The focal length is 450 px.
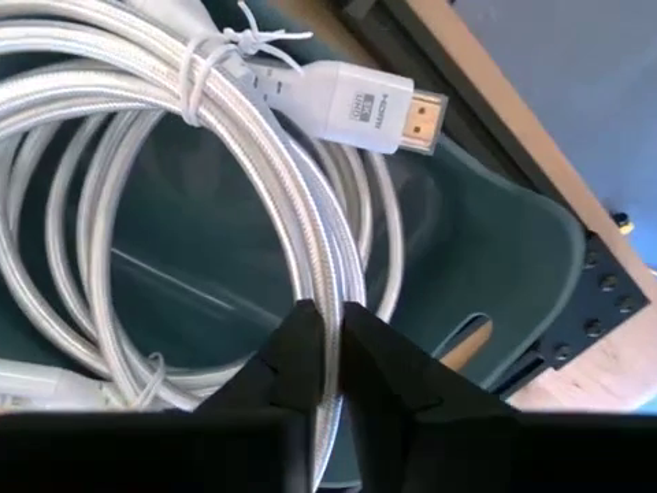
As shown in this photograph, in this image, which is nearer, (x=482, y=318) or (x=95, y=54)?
(x=95, y=54)

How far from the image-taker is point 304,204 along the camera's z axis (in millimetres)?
101

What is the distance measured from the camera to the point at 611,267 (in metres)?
0.229

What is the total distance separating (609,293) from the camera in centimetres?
23.5

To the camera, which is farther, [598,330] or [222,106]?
[598,330]

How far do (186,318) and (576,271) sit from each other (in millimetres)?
167

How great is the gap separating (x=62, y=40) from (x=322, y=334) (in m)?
0.091

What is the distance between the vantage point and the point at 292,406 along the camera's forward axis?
5.9cm

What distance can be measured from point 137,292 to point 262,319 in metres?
0.064

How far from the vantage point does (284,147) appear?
100mm

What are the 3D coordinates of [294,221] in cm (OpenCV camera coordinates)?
(-0.8, -0.6, 10.2)

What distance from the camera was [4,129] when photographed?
0.108 m

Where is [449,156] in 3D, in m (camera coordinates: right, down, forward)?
(0.045, -0.034, 0.171)

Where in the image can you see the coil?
(59, 206)

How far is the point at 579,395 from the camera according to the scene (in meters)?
0.281

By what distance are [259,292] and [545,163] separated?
15.1cm

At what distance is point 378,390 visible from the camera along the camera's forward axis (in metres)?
0.074

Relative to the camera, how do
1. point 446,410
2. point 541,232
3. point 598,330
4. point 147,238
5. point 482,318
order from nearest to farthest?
point 446,410 → point 541,232 → point 482,318 → point 147,238 → point 598,330
